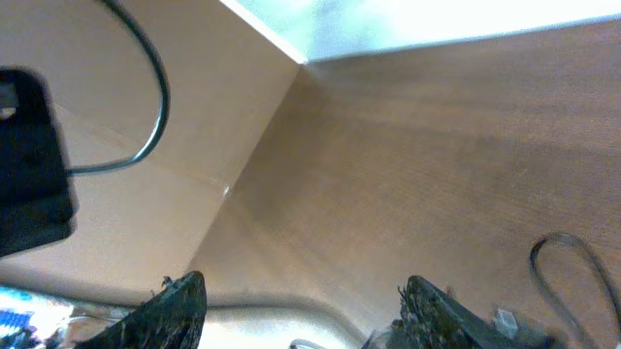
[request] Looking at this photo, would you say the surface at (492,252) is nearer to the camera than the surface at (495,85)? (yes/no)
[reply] Yes.
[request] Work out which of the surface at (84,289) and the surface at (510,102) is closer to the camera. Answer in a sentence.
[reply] Of the surface at (510,102) and the surface at (84,289), the one nearer the lens is the surface at (510,102).
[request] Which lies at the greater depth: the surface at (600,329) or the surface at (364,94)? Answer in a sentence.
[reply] Between the surface at (600,329) and the surface at (364,94), the one lying at greater depth is the surface at (364,94).
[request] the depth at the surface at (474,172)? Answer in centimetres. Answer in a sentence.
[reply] The image puts the surface at (474,172) at a depth of 35.4 centimeters.
